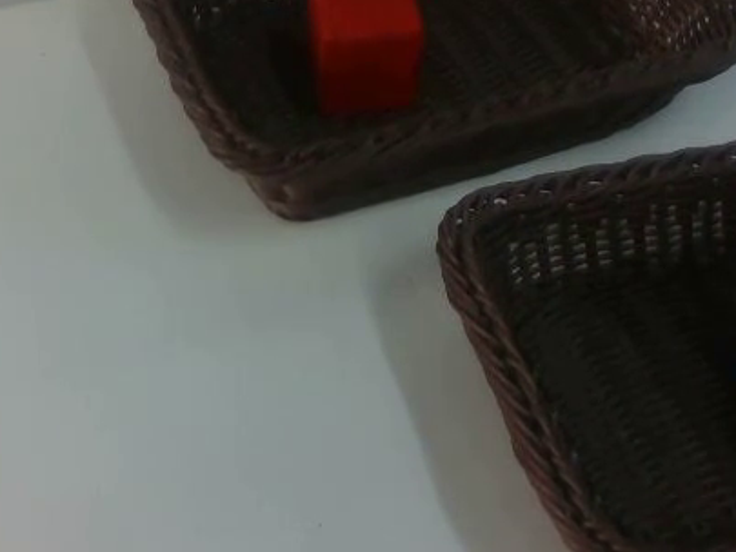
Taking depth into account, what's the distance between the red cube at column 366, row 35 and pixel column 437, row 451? 0.201 m
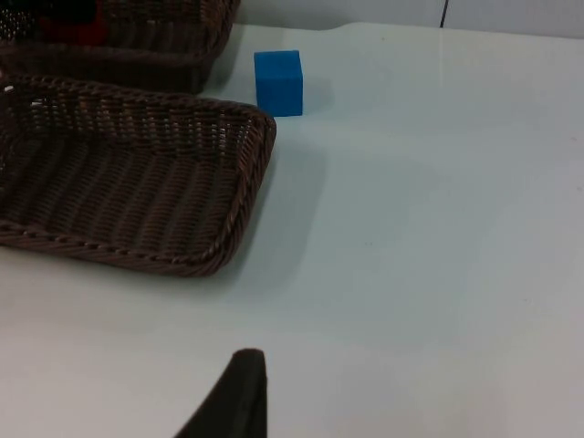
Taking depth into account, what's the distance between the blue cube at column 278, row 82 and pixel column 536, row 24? 0.358 m
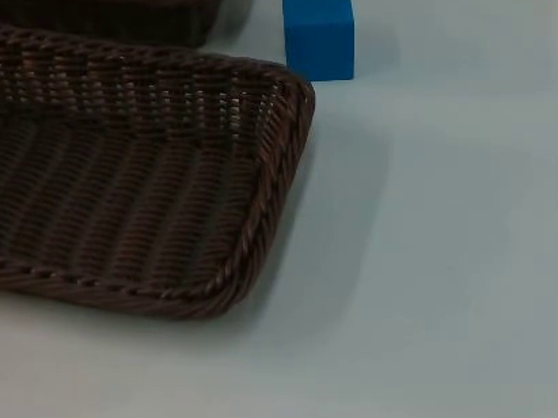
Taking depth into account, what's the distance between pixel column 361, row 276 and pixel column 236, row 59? 0.159 m
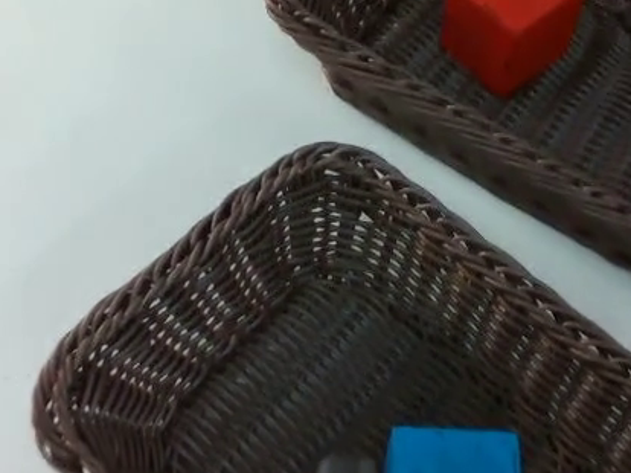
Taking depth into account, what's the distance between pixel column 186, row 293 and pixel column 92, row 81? 0.181 m
